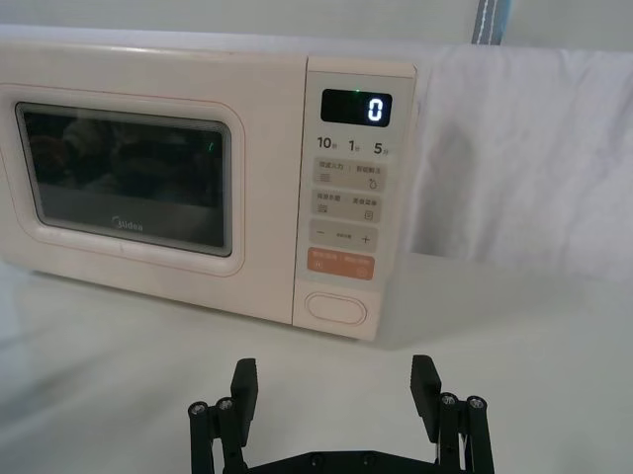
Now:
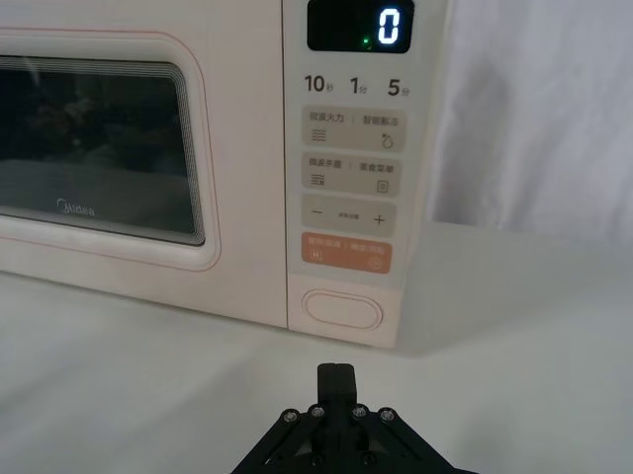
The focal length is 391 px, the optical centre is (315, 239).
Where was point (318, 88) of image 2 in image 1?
[327, 146]
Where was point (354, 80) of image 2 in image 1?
[351, 142]
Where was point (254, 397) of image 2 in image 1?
[266, 373]
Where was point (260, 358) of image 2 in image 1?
[270, 347]
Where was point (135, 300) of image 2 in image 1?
[165, 302]
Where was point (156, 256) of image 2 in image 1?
[191, 264]
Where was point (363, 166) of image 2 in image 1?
[355, 200]
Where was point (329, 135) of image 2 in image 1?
[332, 178]
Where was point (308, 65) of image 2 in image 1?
[320, 130]
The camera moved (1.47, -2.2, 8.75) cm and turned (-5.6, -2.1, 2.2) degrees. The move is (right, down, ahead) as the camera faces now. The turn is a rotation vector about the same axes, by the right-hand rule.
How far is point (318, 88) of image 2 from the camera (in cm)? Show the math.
Same point in image 1: (327, 146)
Lens distortion: small
Corrected for the turn = (327, 146) rotated by (5.6, 2.1, -2.2) degrees = (337, 104)
Disparity in x = 337 - 318 = 19 px
Pixels from centre = 337 - 315 = 22 px
Depth = (focal length × move right - pixels from centre × move ahead) / disparity = (391 × 1.47 - 22 × 8.75) / 19 = (574.77 - 192.5) / 19 = 382.27 / 19 = 20.1 cm
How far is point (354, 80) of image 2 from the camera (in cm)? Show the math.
Same point in image 1: (351, 142)
Lens distortion: small
Corrected for the turn = (351, 142) rotated by (5.6, 2.1, -2.2) degrees = (362, 98)
Disparity in y = 98 - 80 = 18 px
Pixels from centre = 98 - 239 = -141 px
Depth = (focal length × move down - pixels from centre × move ahead) / disparity = (391 × (-2.2) - (-141) × 8.75) / 18 = (-860.2 - (-1233.75)) / 18 = 373.55 / 18 = 20.8 cm
